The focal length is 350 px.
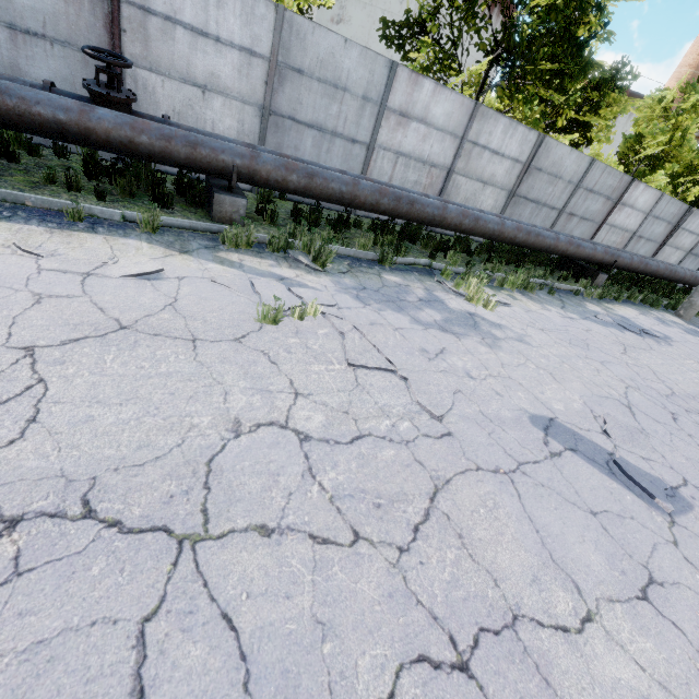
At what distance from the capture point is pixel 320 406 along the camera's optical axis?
310 cm

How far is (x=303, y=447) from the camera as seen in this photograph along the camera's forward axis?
2666 millimetres

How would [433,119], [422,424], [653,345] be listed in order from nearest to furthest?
[422,424], [653,345], [433,119]

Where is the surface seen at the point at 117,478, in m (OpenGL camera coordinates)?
(-1.37, -0.77, -2.07)

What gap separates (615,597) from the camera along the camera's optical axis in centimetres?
237

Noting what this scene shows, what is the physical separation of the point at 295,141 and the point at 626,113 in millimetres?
14164

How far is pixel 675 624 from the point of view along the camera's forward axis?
92.1 inches

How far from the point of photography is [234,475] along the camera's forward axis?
230 cm

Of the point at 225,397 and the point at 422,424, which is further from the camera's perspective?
the point at 422,424

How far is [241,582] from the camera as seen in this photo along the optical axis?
181 cm

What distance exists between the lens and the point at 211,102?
25.3 feet

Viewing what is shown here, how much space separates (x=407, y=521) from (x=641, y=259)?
49.7 ft

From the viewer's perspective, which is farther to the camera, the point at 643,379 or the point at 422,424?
the point at 643,379

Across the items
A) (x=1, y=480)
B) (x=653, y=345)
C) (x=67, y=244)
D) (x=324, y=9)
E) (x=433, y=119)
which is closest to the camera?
(x=1, y=480)

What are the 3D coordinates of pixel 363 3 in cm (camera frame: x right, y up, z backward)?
(232, 5863, -5928)

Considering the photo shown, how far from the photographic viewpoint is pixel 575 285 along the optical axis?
37.9ft

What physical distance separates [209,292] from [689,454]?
6.22 m

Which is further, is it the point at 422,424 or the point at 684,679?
the point at 422,424

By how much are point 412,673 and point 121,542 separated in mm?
1598

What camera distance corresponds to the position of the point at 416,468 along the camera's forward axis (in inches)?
111

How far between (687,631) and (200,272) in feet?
18.2

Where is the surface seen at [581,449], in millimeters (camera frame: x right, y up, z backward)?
(2477, -1067, -3730)

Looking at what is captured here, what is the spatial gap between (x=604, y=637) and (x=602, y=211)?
1703 cm
